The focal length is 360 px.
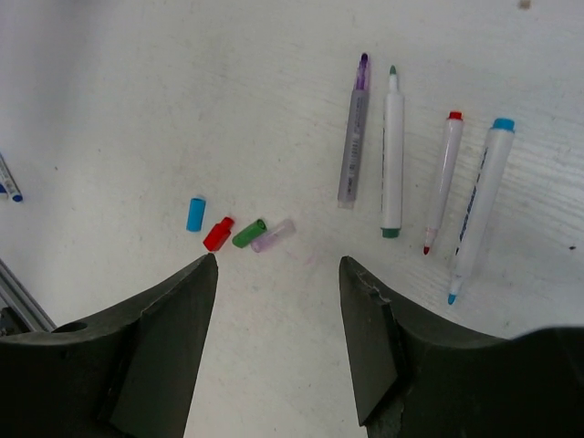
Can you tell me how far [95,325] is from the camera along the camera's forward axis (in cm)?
7.7

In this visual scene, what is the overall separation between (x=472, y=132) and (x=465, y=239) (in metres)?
0.064

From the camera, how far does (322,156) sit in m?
0.268

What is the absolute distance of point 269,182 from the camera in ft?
0.965

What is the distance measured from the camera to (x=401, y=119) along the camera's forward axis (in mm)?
231

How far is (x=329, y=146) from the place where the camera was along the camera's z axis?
0.866 ft

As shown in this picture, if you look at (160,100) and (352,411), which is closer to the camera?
(352,411)

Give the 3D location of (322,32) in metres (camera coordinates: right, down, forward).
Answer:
(0.022, -0.142, 0.262)

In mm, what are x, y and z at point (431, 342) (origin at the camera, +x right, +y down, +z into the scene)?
(24, 21, 62)

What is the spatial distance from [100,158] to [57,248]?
0.540 ft

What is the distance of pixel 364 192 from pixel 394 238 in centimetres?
3.8

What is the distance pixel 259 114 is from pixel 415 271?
0.572 feet

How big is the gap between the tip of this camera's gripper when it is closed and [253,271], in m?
0.162

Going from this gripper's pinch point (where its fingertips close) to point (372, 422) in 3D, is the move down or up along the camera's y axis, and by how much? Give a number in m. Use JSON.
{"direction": "down", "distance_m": 0.035}

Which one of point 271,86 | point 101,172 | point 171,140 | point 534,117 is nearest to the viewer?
point 534,117

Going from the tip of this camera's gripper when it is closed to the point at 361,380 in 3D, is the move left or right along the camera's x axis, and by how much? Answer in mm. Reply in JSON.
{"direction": "right", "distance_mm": 27}

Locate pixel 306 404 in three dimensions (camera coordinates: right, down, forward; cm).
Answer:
(1.1, 14.5, 28.6)

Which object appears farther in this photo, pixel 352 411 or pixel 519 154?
pixel 352 411

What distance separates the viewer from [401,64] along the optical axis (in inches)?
9.19

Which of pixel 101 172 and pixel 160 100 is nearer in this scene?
pixel 160 100

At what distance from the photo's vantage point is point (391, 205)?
23.2cm

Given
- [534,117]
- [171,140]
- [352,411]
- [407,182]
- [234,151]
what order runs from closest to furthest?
1. [534,117]
2. [407,182]
3. [352,411]
4. [234,151]
5. [171,140]

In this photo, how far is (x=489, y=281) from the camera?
213mm

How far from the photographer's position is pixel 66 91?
0.456 metres

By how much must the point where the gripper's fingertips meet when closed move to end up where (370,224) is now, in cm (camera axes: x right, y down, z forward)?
(6.1, -1.6, 10.1)

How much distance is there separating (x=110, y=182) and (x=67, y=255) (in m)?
0.142
